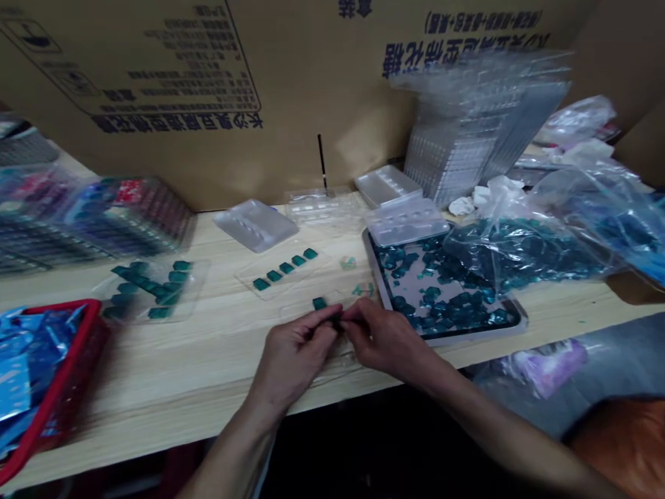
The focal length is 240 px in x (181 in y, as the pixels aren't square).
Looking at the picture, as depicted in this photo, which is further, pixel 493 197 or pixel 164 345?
pixel 493 197

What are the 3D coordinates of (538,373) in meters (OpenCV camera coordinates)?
(0.369, 0.294, 0.399)

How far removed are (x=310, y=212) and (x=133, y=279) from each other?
1.080 feet

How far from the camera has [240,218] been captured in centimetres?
52.9

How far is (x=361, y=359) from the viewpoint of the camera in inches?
9.87

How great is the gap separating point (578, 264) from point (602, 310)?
0.337ft

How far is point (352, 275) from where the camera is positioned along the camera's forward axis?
0.43m

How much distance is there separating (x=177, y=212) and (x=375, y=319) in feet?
1.58

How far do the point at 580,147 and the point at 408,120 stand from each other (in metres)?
0.57

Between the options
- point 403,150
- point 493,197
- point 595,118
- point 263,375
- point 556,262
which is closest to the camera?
point 263,375

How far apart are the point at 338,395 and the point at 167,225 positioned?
46.5cm

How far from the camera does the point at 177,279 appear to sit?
45.4cm

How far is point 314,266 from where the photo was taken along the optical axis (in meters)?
0.46

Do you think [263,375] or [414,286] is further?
[414,286]

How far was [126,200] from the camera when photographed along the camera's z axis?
442 mm

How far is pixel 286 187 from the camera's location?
0.53m

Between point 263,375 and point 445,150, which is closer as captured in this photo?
point 263,375

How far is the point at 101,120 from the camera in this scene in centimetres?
38.8

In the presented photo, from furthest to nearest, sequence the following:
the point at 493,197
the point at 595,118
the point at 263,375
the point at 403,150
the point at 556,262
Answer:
1. the point at 595,118
2. the point at 403,150
3. the point at 493,197
4. the point at 556,262
5. the point at 263,375

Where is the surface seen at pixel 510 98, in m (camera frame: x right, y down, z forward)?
(0.270, -0.305, 0.333)

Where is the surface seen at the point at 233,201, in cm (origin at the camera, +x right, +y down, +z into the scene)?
(-21.5, -14.0, 56.2)

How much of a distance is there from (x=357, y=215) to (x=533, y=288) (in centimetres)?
36.4

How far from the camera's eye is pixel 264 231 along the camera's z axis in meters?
0.50
